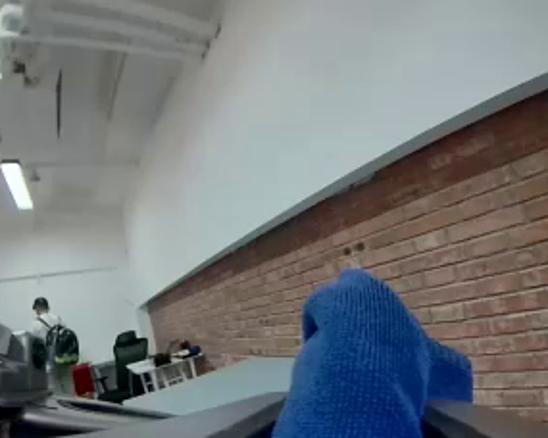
Query: From where this photo was taken, how far away is the spot at pixel (518, 314) (centimetres)?
Result: About 59.5 centimetres.
Query: Tell me how far into the scene the spot at pixel (381, 437) sits, measured from the camera. Answer in centimetres.
Result: About 5.5 centimetres.
Query: Is it the case that the spot at pixel (200, 187) lies farther from the camera than the spot at pixel (81, 185)?
Result: No.
Query: what depth is the spot at pixel (298, 56) at
Answer in centimetres.
Result: About 119.6 centimetres.
Query: What's the camera depth reading for the spot at pixel (300, 141) (centimetres)?
Result: About 117.7 centimetres.
Query: Compute the depth of the spot at pixel (170, 379) in camera coordinates. Answer in centimetres.
Result: About 279.7 centimetres.
